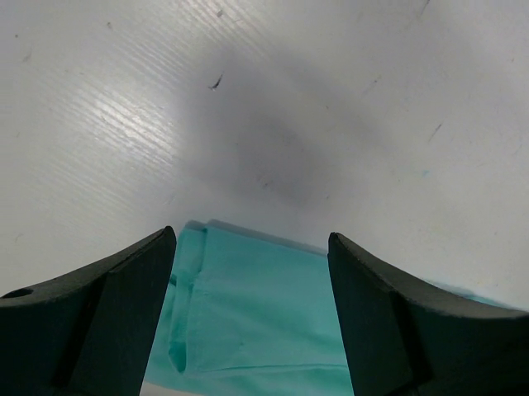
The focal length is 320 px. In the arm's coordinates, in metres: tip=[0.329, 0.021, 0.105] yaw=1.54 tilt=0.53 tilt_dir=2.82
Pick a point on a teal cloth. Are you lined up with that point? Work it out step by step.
Teal cloth: pixel (249, 326)
Going straight down, the gripper lands at: (235, 176)
Offset right in the picture ≈ 0.008 m
Offset up in the picture ≈ -0.135 m
Picture right, in the arm's axes = (cos(yaw), sin(yaw)) = (cos(1.54), sin(1.54)) = (0.031, 1.000)
Picture up, in the arm's axes = (-sin(yaw), cos(yaw)) = (-1.000, 0.031)
Move = offset right × picture right + offset up × picture up = 0.008 × (0.031, 1.000) + (-0.135) × (-1.000, 0.031) = (0.135, 0.004) m
Target = tip + move = (0.329, 0.021) + (0.135, 0.004) = (0.464, 0.025) m
Length of the move = √(0.135² + 0.004²) = 0.135 m
Lined up (within 0.02 m)? 0.135 ≥ 0.02, so no
